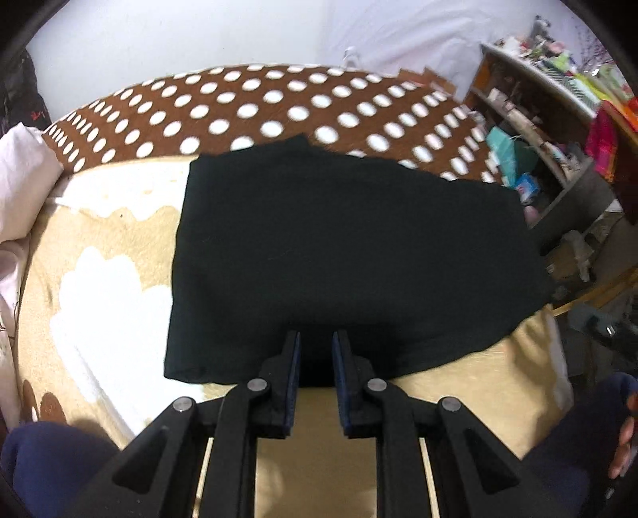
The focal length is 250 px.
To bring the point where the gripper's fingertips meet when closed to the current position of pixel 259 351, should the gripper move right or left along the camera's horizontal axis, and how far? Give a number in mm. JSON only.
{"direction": "left", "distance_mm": 35}

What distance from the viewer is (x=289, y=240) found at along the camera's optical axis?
7.28 inches

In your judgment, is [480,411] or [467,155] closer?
[480,411]

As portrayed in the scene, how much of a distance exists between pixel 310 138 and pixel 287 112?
0.057 meters

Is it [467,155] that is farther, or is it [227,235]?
[467,155]

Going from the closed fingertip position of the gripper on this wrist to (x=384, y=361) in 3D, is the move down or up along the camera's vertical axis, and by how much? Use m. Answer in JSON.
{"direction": "down", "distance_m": 0.026}

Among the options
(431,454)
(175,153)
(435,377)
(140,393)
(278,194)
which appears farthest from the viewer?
(175,153)

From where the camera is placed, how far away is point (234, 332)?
15.2 cm

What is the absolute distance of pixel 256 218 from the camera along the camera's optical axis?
0.186m

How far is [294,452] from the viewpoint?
0.131 m

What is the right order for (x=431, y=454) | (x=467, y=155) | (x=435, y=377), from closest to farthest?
(x=431, y=454) → (x=435, y=377) → (x=467, y=155)

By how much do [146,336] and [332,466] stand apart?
0.165 m

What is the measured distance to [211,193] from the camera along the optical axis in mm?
185

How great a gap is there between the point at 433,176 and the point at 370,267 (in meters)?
0.150

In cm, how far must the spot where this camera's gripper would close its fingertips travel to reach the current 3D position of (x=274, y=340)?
3.6

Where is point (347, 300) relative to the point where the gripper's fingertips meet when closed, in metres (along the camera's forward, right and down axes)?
(0.042, 0.023, -0.016)

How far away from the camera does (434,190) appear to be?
0.750 ft

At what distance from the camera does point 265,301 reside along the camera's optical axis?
0.541 feet

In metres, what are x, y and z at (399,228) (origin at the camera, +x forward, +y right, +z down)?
(0.203, 0.074, -0.040)

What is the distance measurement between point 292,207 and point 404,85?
341 mm

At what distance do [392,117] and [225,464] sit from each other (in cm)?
38.1

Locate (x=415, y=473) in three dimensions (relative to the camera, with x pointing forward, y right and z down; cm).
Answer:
(4.1, 2.4, 4.8)

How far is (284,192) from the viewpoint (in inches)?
7.87

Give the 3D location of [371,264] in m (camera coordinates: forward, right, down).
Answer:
(0.185, 0.043, -0.008)

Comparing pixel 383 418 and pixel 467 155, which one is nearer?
pixel 383 418

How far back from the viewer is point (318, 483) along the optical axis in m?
0.121

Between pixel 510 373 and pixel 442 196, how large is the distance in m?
0.197
